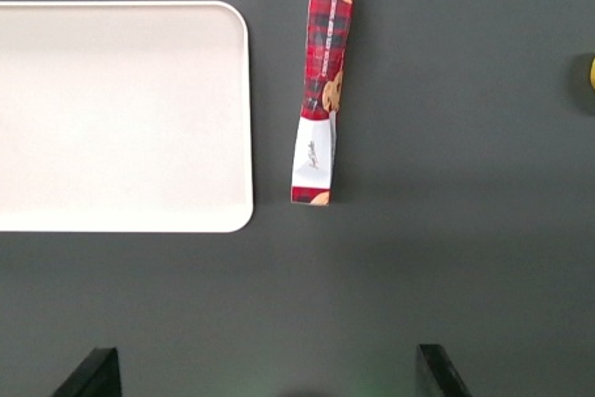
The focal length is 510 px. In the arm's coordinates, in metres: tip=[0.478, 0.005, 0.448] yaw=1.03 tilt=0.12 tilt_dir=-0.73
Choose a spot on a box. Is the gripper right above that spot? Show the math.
Box: pixel (324, 87)
Spot straight below the gripper: (295, 127)
Gap right in the image ≈ 0.029 m
Gap up in the image ≈ 0.052 m
Image right, in the arm's axes = (cos(yaw), sin(yaw)) = (cos(1.03), sin(1.03)) = (0.515, 0.857)
Image up, in the arm's axes = (-sin(yaw), cos(yaw)) = (-0.857, 0.515)
Move = gap right × image right + gap up × image up = 0.029 × (0.515, 0.857) + 0.052 × (-0.857, 0.515) = (-0.030, 0.052) m
Goal = tip + move = (0.478, 0.005) + (-0.030, 0.052) = (0.448, 0.057) m
Distance to move = √((-0.030)² + 0.052²) = 0.060 m
Lined up (within 0.02 m)? 0.060 ≥ 0.02, so no
